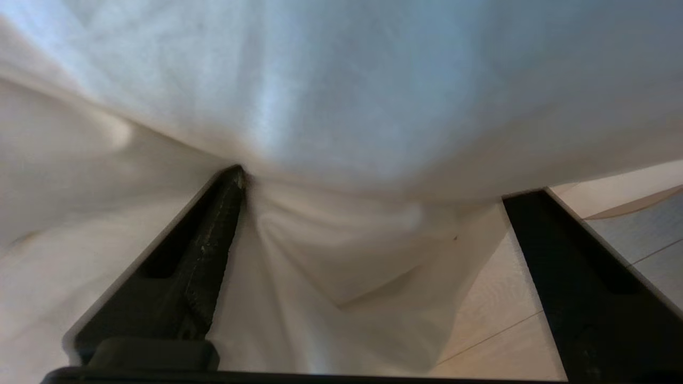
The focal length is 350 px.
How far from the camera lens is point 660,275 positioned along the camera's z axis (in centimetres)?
44.3

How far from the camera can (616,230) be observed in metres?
0.461

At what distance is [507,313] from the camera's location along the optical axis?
0.594 meters

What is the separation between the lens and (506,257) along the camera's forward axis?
56.3 centimetres

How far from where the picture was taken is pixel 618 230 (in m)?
0.460

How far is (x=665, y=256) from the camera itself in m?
0.435
